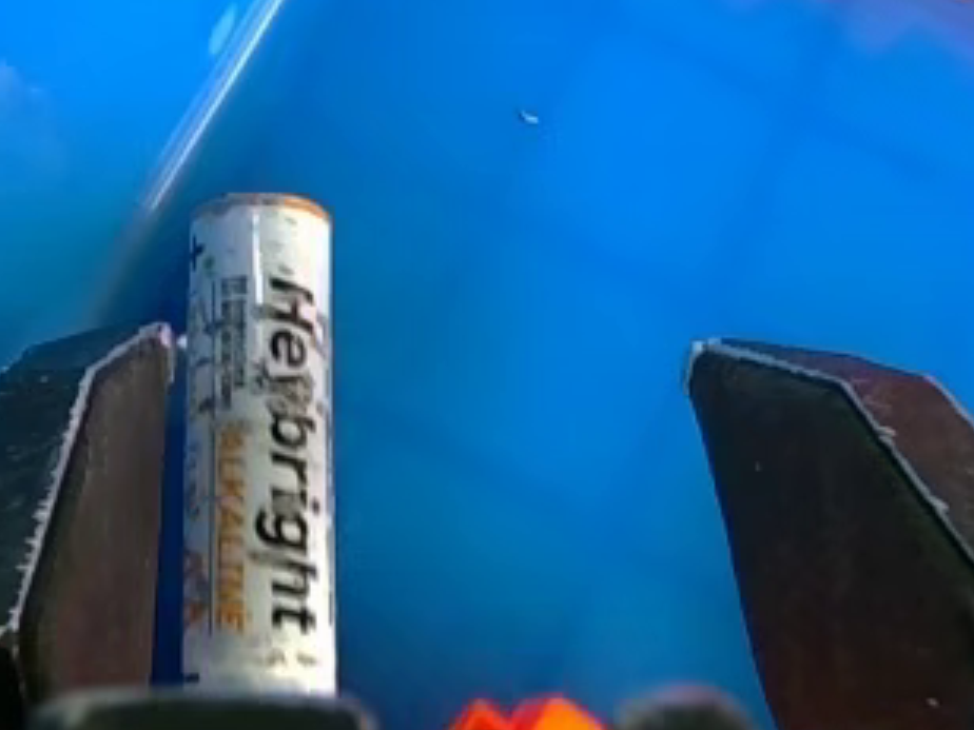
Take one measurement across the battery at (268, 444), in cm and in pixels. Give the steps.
Physical size ≈ 1.4 cm
Edge pixels: (184, 444), (330, 444)
Size in pixels = 330 − 184 = 146 px
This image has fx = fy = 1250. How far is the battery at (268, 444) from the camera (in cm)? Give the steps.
Depth = focal length × physical size / size in pixels = 1250 × 1.4 / 146 = 12.0 cm
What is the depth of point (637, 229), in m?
0.14
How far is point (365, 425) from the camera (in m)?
0.13
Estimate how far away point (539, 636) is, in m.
0.12
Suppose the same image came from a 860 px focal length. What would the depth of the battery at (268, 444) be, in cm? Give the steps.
Depth = focal length × physical size / size in pixels = 860 × 1.4 / 146 = 8.2 cm
